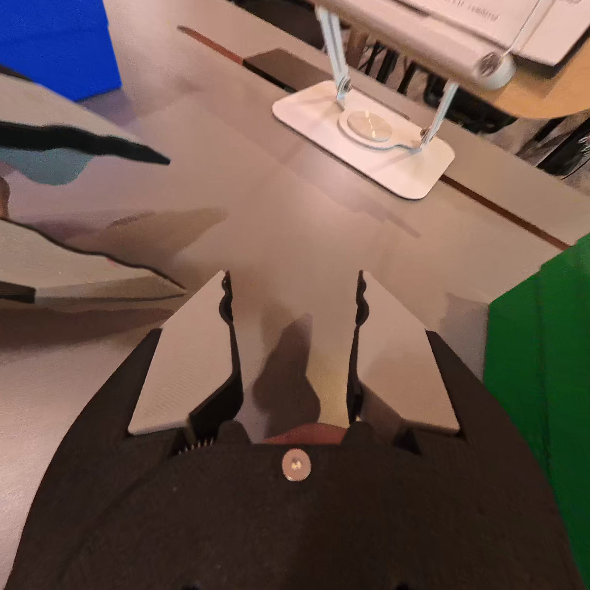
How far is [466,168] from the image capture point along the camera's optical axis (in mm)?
345

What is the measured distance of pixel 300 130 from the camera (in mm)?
303

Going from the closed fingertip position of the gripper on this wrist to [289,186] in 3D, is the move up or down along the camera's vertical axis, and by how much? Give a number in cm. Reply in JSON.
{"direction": "up", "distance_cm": 9.9}

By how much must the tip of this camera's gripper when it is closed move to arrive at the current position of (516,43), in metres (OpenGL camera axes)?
(0.141, 0.145, -0.004)

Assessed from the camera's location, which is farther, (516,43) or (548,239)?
(548,239)

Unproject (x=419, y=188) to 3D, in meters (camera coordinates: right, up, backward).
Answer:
(0.148, 0.125, -0.293)

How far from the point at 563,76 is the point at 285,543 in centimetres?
27.6

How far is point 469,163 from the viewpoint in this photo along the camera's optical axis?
35.2 cm

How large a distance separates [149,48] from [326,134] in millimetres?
273

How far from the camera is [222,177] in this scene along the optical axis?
9.63 inches

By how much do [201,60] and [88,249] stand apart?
1.115ft

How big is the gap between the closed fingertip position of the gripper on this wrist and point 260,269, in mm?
57

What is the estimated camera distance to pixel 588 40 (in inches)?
5.80

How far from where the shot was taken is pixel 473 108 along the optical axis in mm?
1367

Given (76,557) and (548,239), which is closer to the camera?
(76,557)

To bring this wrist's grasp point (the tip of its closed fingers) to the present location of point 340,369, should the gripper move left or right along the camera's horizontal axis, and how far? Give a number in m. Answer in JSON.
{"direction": "right", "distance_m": 0.033}

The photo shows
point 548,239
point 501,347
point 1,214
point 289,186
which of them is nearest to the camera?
point 1,214

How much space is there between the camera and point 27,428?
128 millimetres

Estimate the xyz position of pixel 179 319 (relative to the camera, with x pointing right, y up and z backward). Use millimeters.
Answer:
(-44, -9, -94)

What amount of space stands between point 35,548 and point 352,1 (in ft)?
1.00

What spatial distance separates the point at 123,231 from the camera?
0.638 feet

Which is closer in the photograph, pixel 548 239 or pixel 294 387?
pixel 294 387

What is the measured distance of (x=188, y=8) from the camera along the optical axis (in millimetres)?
423

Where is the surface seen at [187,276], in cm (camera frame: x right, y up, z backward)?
(-8.1, 1.4, -18.7)

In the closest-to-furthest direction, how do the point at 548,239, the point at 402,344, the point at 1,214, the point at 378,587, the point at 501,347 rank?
the point at 378,587, the point at 402,344, the point at 1,214, the point at 501,347, the point at 548,239

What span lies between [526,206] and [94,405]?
0.46 metres

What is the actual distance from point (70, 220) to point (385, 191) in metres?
0.30
